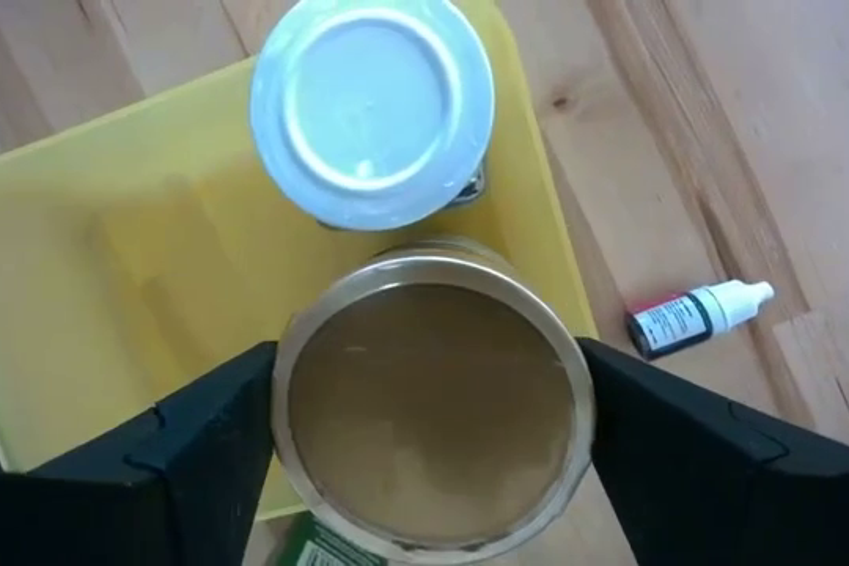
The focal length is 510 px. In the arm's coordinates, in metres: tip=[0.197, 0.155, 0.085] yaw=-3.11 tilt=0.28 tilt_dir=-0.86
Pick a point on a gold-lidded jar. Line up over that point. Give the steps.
Gold-lidded jar: pixel (431, 400)
Spot straight below the gripper: (438, 364)
Gap right in the picture ≈ 0.001 m
Gap up in the picture ≈ -0.001 m
Picture right, in the arm's axes = (cos(yaw), sin(yaw)) = (cos(-3.11), sin(-3.11)) = (-1.000, -0.032)
Picture up, in the arm's axes = (-sin(yaw), cos(yaw)) = (0.032, -1.000)
Move = gap right × picture right + gap up × picture up = 0.001 × (-1.000, -0.032) + (-0.001) × (0.032, -1.000) = (-0.001, 0.001) m
Target = tip + move = (0.197, 0.155) + (-0.001, 0.001) = (0.196, 0.156) m
Distance to move = √((-0.001)² + 0.001²) = 0.001 m
Lined up before moving (within 0.02 m)? 0.001 < 0.02, so yes
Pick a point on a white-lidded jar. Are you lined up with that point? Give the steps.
White-lidded jar: pixel (371, 110)
Spot straight below the gripper: (438, 364)
Gap right in the picture ≈ -0.011 m
Gap up in the picture ≈ 0.050 m
Picture right, in the arm's axes = (cos(yaw), sin(yaw)) = (cos(-3.11), sin(-3.11)) = (-1.000, -0.032)
Picture up, in the arm's axes = (-sin(yaw), cos(yaw)) = (0.032, -1.000)
Move = gap right × picture right + gap up × picture up = -0.011 × (-1.000, -0.032) + 0.050 × (0.032, -1.000) = (0.013, -0.050) m
Target = tip + move = (0.197, 0.155) + (0.013, -0.050) = (0.210, 0.105) m
Distance to move = √(0.013² + (-0.050)²) = 0.052 m
Lined up (within 0.02 m)? 0.052 ≥ 0.02, so no
